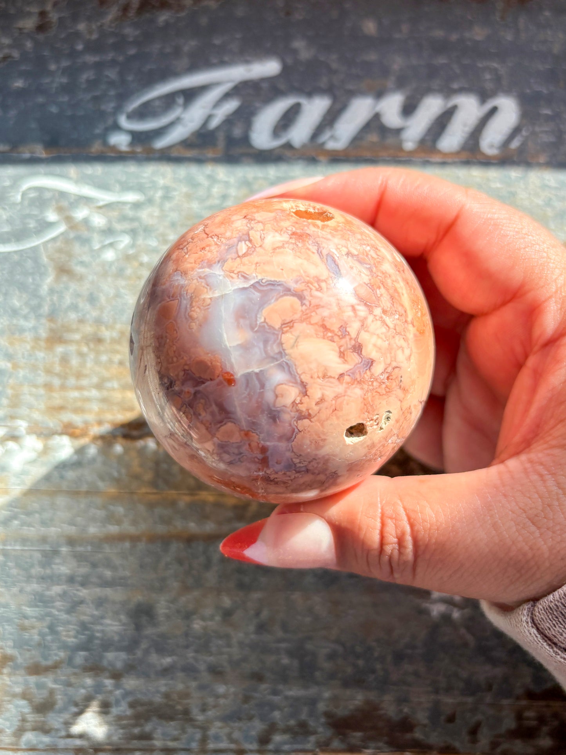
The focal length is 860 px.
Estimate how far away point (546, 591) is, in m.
0.206
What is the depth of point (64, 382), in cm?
26.2
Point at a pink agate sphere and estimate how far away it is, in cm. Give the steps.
Location: (281, 351)
Edge pixels: (136, 306), (426, 394)
Size in pixels = √((426 − 136)² + (394 − 306)²) = 303 px
Real size ≈ 6.4 cm
Distance = focal length × real size / size in pixels = 860 × 6.4 / 303 = 18.2 cm
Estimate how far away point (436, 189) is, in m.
0.237
